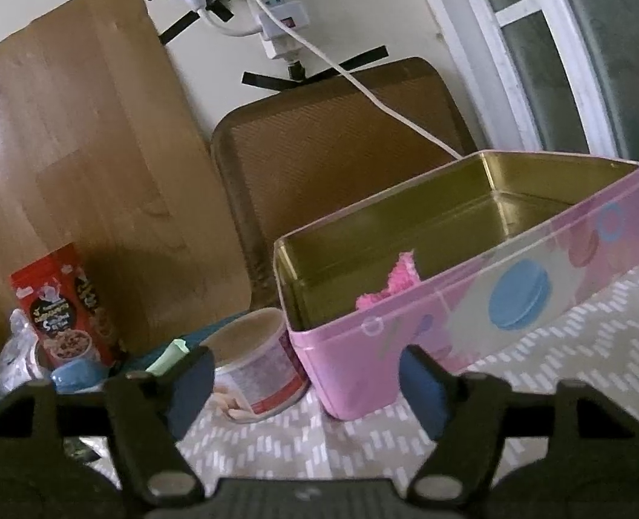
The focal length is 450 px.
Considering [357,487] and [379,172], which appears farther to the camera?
[379,172]

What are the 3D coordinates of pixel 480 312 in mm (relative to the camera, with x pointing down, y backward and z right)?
(33, -269, 101)

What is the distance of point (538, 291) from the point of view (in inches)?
10.68

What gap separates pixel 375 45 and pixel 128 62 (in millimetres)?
363

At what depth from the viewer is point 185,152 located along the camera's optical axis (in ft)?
1.967

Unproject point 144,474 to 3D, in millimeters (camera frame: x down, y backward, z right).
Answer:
(32, -58, -26)

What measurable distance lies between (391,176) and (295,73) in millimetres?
201

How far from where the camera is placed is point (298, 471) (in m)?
0.248

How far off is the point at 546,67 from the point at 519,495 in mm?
598

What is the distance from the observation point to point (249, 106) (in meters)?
0.598

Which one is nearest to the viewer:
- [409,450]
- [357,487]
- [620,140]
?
[357,487]

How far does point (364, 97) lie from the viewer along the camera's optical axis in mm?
595

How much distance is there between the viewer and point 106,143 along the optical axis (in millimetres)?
577

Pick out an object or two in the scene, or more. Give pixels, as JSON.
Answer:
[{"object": "pink tuft", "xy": [398, 278]}]

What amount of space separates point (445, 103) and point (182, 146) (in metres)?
0.384

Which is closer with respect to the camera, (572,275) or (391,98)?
(572,275)

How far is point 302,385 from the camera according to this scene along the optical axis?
1.073 ft

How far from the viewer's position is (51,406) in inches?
2.84
